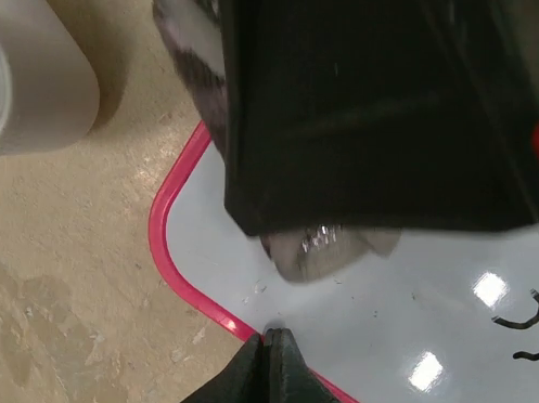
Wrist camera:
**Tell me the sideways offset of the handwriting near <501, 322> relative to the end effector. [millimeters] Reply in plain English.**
The left/right gap between the gripper fingers and the handwriting near <501, 322> measures 70mm right.

